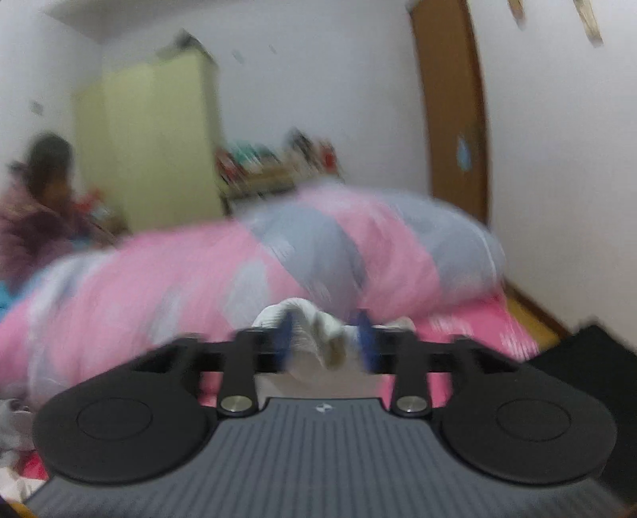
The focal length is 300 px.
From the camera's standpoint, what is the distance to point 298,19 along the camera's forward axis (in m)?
1.818

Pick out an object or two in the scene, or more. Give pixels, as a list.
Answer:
- person (36, 207)

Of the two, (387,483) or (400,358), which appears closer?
(387,483)

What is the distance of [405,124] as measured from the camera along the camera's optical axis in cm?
227.6

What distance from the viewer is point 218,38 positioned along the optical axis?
5.942 ft

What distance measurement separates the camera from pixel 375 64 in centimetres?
203.6

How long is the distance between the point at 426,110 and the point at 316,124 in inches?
35.98

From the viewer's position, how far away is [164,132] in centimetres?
171.6

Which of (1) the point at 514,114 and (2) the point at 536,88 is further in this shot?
(1) the point at 514,114

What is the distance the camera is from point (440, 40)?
1.579 metres

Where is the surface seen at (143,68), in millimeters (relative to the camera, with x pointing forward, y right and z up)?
(1511, -1266, 1281)

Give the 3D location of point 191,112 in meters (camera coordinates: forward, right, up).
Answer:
(1.708, -0.899, 0.937)

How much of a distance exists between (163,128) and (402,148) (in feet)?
6.127

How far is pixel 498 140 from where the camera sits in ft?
4.687

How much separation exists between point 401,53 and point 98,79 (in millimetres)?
2380

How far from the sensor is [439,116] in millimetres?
1991

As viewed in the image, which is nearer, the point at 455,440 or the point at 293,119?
the point at 455,440

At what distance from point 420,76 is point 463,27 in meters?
0.800
